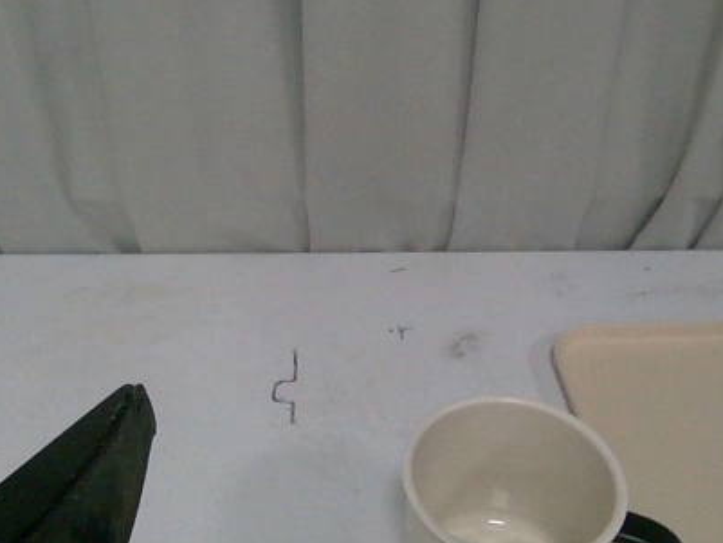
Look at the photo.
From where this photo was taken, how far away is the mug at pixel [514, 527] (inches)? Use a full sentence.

The camera is separated from the mug at pixel [514, 527] by 15.4 inches.

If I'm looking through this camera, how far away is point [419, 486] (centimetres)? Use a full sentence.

The camera is separated from point [419, 486] by 33.4 centimetres.

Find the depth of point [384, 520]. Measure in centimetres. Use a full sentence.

In camera coordinates, point [384, 520] has a depth of 39.4 centimetres.

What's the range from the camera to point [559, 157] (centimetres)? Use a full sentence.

The camera is separated from point [559, 157] by 54.9 centimetres.

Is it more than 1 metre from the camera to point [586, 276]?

No.

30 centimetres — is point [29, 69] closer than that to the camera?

No.

